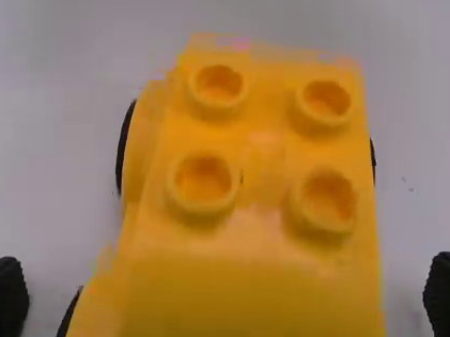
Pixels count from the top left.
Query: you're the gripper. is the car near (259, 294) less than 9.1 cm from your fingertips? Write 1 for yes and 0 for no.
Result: 1
